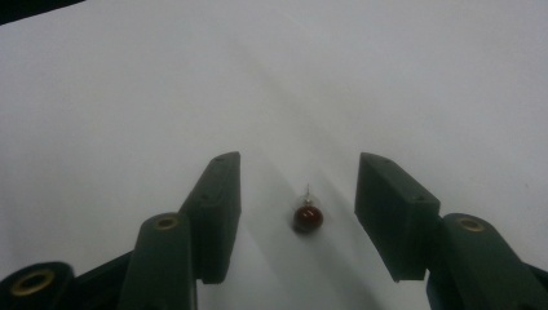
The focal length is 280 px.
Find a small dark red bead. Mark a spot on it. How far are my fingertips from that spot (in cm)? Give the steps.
Where the fingertips would meet: at (295, 171), depth ≈ 11.2 cm
Small dark red bead: at (306, 217), depth ≈ 11.1 cm
Forward = object depth − fingertip depth = 11.1 − 11.2 = -0.1 cm
Right of the fingertips ≈ 0.4 cm
Down from the fingertips ≈ 1.8 cm
Straight-line distance = √(forward² + right² + down²) = √((-0.1)² + 0.4² + 1.8²) = 1.8 cm
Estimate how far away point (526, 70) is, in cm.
16.5
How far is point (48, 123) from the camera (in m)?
0.143
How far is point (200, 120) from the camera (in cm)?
14.4
